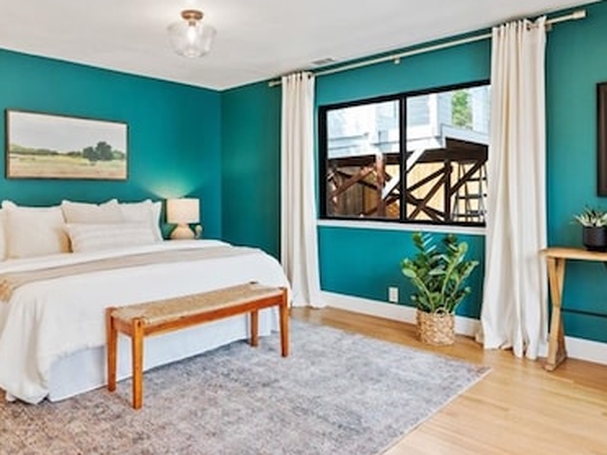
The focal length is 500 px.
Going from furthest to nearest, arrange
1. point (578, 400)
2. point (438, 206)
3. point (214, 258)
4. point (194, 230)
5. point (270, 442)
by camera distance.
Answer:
1. point (194, 230)
2. point (438, 206)
3. point (214, 258)
4. point (578, 400)
5. point (270, 442)

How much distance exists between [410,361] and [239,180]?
10.0 feet

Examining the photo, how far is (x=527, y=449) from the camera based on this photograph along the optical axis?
2.37m

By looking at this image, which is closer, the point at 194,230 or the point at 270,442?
the point at 270,442

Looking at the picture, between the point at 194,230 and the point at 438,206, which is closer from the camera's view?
the point at 438,206

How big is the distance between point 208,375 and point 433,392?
1.32m

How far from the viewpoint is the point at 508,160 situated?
365 cm

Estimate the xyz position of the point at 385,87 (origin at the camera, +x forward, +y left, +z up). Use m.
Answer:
(4.49, -0.72, 1.26)

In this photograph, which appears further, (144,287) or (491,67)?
(491,67)

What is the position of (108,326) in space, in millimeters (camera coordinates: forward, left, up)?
(2771, 1106, -559)

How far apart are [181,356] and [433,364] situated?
1645 millimetres

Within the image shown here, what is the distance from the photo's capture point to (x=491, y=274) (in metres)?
3.78

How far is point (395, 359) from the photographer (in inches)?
137

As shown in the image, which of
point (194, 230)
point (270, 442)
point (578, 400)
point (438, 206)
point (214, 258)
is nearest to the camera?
point (270, 442)

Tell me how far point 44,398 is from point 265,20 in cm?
278

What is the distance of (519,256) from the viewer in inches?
142

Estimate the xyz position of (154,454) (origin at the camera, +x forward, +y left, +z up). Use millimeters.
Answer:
(2191, 656, -982)

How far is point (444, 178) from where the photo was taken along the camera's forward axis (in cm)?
434

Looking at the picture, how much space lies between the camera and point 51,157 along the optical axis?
168 inches

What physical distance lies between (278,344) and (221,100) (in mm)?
3267

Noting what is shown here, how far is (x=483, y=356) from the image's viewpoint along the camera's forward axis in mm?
3619

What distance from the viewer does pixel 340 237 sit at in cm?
491

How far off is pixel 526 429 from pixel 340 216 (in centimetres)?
278
